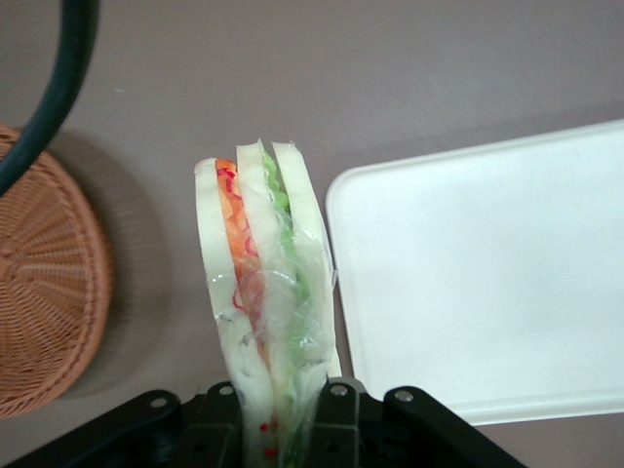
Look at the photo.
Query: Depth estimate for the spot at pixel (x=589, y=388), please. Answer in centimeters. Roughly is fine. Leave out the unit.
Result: 36
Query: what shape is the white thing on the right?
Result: it looks like a rectangle with rounded corners.
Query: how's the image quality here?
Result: a bit soft and grainy, dim lighting
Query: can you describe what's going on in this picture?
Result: a black gripper at the bottom is holding a plastic-wrapped sandwich with orange and green fillings over a plain grey-brown surface. there's a woven basket with a dark green curved handle on the left and an empty white tray on the right.
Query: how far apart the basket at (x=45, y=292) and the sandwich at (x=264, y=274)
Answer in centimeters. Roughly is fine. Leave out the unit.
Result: 38
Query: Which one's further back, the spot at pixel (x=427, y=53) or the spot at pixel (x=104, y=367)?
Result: spot at pixel (x=104, y=367)
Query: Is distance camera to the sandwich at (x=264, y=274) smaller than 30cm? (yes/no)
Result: yes
